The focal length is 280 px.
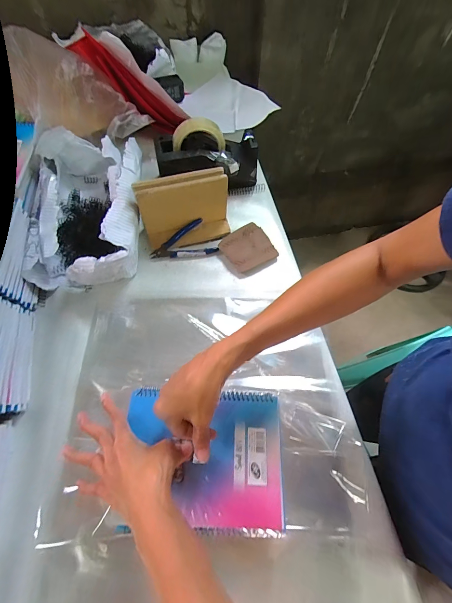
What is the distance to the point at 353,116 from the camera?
1194mm

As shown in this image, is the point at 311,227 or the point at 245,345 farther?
the point at 311,227

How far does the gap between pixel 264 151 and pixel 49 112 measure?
863mm

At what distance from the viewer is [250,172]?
60.2 centimetres

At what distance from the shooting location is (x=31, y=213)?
0.496 meters

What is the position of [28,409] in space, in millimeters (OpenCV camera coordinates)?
(-300, 164, 432)

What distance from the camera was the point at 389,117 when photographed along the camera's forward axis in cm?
126.7

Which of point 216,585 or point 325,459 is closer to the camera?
point 216,585

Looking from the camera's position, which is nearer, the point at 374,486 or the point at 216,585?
the point at 216,585

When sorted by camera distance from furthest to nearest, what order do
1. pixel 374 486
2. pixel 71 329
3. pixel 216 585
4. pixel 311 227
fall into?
pixel 311 227, pixel 71 329, pixel 374 486, pixel 216 585

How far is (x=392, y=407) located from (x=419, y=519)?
5.42 inches

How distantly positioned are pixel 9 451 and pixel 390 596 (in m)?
0.534

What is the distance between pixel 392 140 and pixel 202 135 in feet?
4.266

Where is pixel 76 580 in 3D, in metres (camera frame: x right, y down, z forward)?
(-0.179, 0.333, 0.340)

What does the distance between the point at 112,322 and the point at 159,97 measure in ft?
1.600

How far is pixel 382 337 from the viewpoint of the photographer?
1438 mm

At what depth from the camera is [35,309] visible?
49.4 cm

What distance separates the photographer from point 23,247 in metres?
0.473

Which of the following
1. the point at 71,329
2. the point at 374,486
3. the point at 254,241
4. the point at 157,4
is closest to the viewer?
the point at 374,486

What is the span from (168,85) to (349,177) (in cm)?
111.2

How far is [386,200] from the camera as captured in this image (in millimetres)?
1671

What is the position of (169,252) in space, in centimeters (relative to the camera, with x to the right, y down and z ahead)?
(-10.7, -9.4, 53.8)

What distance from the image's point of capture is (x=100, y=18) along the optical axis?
2.509 feet
